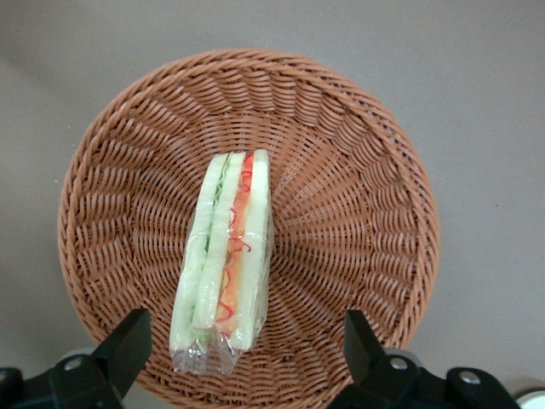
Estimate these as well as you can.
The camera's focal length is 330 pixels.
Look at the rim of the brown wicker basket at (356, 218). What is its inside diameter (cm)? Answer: Roughly 26.7cm
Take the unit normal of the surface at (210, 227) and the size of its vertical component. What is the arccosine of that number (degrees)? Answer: Roughly 46 deg
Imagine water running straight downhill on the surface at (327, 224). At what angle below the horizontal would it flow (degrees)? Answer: Roughly 3 deg
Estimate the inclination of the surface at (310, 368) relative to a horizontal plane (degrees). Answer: Roughly 62 deg
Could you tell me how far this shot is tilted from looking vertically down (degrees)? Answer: Roughly 8 deg
